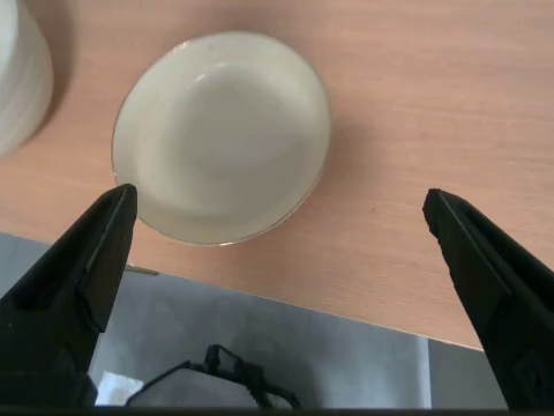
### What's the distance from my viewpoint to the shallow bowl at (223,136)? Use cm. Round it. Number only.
25

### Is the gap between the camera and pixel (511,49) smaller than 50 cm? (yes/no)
yes

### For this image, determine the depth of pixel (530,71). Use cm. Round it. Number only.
24

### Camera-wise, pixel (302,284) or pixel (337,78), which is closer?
pixel (302,284)

